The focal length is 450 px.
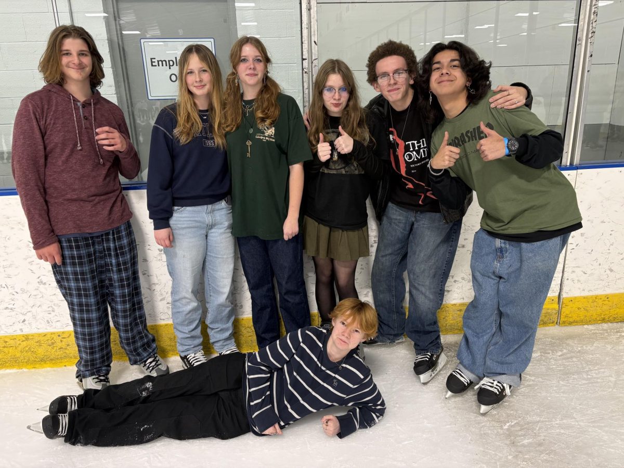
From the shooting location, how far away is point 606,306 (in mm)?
2477

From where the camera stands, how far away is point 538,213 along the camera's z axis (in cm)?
164

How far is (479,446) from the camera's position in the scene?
164 centimetres

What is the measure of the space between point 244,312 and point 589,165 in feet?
6.33

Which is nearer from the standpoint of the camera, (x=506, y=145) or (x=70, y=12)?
(x=506, y=145)

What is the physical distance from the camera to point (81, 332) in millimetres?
1913

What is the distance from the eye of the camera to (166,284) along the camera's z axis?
2238mm

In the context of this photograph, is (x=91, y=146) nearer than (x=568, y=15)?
Yes

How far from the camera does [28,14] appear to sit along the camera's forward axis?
200 cm

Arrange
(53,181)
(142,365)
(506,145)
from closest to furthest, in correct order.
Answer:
1. (506,145)
2. (53,181)
3. (142,365)

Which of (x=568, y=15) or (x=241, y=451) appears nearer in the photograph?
(x=241, y=451)

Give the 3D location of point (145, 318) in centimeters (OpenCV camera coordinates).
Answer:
(-79, 40, 211)

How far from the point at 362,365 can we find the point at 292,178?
804mm

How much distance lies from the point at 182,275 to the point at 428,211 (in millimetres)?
1113

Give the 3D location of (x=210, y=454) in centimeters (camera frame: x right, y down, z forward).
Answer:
(-37, 80, 162)

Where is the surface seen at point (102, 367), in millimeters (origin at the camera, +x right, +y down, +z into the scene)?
(-936, 595, 1992)

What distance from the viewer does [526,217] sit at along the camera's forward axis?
5.41ft

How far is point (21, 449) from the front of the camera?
1.66 metres

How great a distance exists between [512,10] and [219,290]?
1984 millimetres

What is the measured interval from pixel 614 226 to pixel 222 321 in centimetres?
209

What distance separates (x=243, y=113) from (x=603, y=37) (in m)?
1.86

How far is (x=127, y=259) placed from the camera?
1932 millimetres

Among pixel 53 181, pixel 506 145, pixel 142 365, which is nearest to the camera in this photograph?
pixel 506 145
